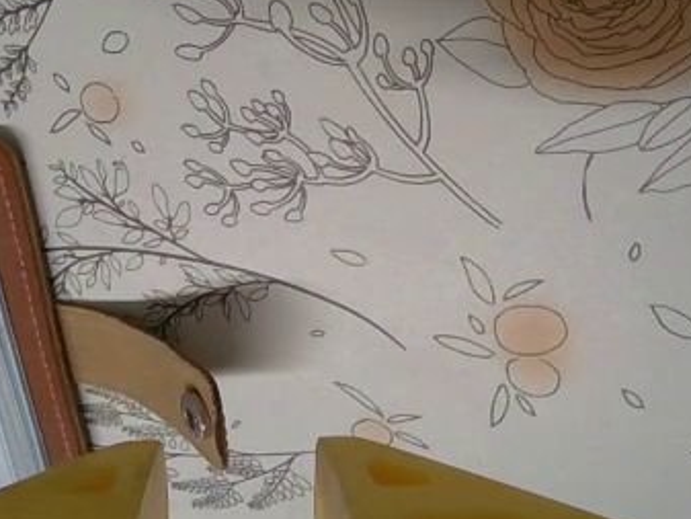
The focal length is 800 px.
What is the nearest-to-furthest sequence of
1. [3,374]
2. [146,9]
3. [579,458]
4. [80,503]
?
[80,503]
[146,9]
[579,458]
[3,374]

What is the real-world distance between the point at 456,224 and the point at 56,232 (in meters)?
0.09

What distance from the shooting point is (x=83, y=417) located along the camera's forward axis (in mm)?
199

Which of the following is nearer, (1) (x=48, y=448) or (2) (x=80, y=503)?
(2) (x=80, y=503)

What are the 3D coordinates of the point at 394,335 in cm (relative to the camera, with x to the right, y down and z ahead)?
(0.9, 1.5, 16.4)

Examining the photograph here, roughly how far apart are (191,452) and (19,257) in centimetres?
6.2

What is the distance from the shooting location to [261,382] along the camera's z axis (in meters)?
0.18

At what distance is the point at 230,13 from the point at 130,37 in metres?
0.02

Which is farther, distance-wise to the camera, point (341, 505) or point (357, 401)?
point (357, 401)

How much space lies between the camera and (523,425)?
166 mm

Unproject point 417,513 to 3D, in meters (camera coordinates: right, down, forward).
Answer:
(0.006, 0.022, 0.076)

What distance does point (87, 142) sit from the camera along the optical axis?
6.36 inches

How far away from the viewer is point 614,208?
141mm

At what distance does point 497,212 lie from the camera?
146mm

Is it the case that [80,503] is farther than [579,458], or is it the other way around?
[579,458]

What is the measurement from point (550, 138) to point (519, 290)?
30 millimetres

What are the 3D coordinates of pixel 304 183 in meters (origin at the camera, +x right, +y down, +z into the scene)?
(-0.008, -0.015, 0.153)

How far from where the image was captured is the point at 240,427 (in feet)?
0.61

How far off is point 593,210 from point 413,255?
0.107 feet

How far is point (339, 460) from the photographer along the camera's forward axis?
0.283 ft

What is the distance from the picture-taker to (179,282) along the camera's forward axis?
172 mm

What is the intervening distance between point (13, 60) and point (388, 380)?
0.10 m

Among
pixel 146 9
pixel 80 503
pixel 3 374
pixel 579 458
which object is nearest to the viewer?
pixel 80 503
